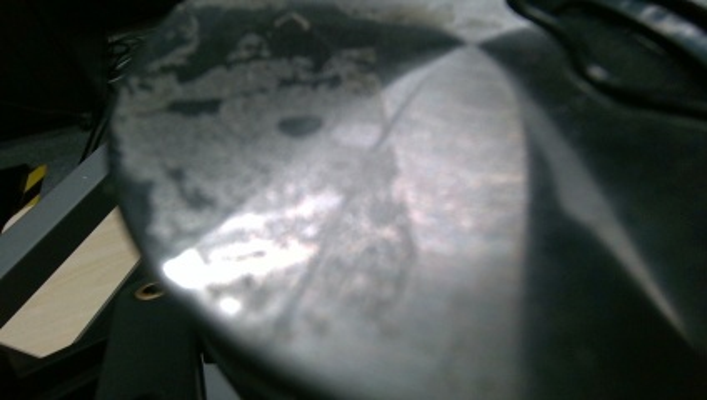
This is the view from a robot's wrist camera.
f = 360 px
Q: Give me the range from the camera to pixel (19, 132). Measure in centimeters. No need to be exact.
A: 131
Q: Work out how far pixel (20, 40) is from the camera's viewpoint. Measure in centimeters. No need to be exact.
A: 116
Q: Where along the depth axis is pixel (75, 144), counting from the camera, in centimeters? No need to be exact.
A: 130
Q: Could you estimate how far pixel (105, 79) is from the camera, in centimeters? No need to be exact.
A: 152
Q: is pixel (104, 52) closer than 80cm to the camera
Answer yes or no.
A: no
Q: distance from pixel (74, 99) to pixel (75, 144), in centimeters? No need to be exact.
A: 18
